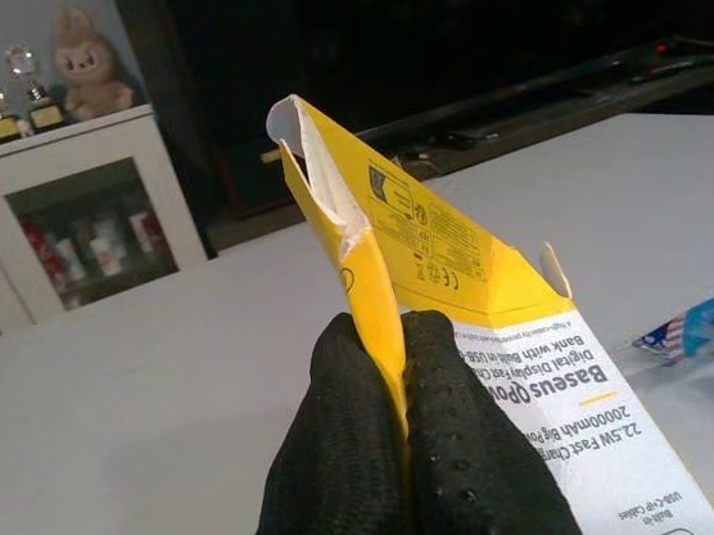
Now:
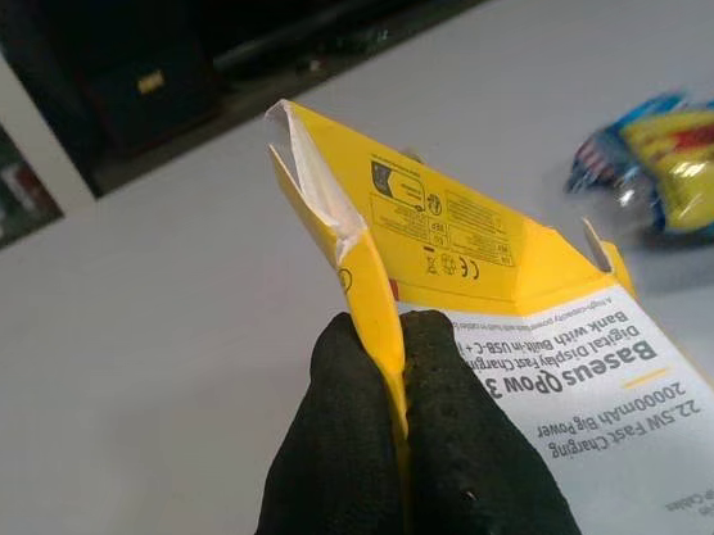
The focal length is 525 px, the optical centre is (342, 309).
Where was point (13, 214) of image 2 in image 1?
[132, 254]
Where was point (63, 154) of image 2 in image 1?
[186, 209]
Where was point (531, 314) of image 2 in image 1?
moved
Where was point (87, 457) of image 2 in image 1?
[171, 500]
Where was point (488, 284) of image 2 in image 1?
moved
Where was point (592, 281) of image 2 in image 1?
moved
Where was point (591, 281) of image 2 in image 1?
moved
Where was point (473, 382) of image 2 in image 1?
on the gripper
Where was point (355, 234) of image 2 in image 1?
moved
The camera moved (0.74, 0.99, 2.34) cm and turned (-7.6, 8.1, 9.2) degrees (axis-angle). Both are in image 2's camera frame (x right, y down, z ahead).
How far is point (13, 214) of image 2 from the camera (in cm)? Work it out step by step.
In image 1: (132, 254)
Lens distortion: small
With the camera's turn undone = (132, 254) rotated by (7.6, -8.1, -9.2) degrees = (22, 220)
Parallax in x = 22 - 13 = 9 px, too small to triangulate
Depth by eye: about 94.8 cm
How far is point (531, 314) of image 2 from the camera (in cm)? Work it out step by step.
In image 1: it moved, so can't triangulate
Depth by eye: about 14.4 cm
